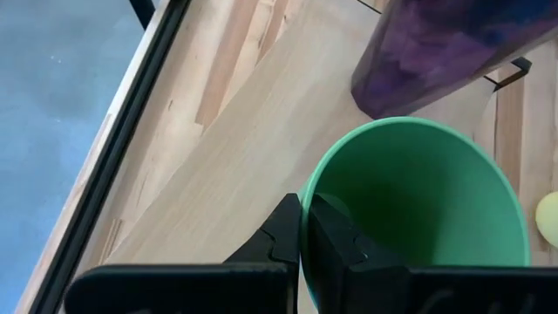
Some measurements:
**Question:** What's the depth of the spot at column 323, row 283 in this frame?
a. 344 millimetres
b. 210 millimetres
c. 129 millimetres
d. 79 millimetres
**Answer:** d

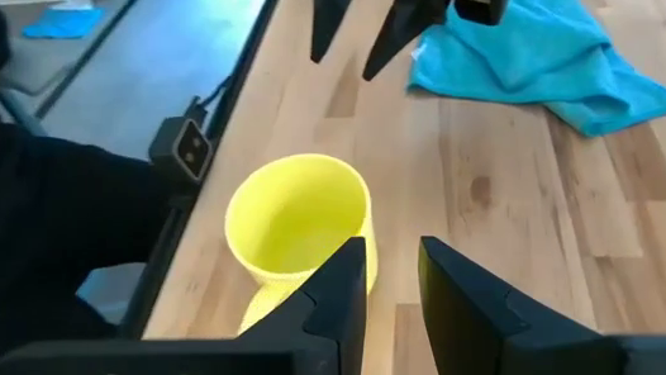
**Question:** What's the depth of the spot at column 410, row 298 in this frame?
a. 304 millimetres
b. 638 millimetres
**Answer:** a

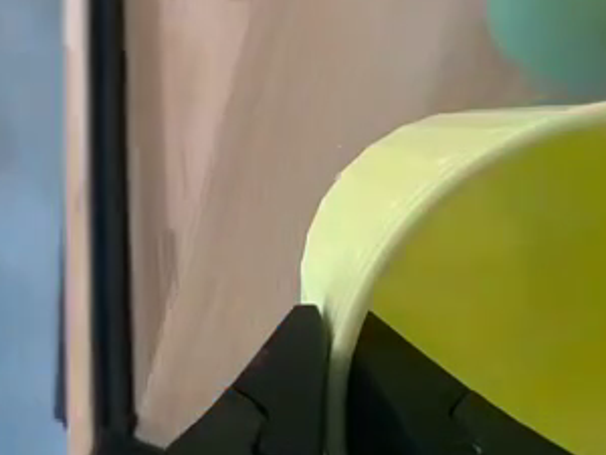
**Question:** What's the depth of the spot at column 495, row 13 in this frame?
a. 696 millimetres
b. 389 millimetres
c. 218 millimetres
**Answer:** c

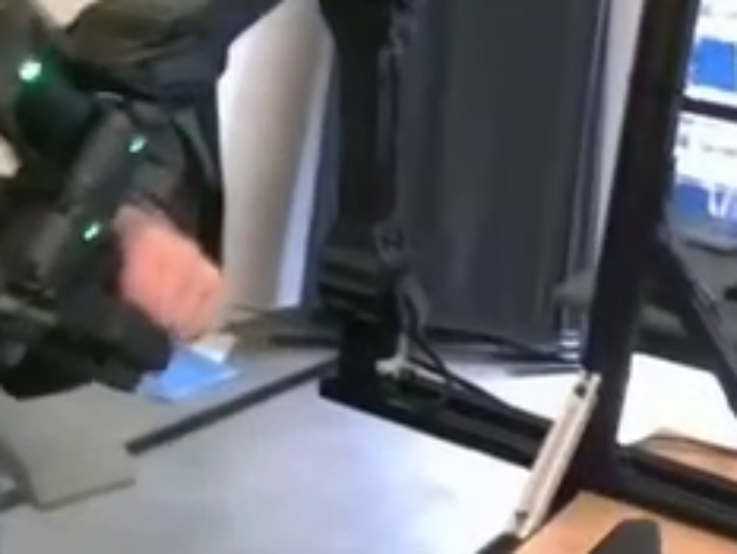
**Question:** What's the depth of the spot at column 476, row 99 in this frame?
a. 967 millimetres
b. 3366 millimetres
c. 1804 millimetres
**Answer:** b

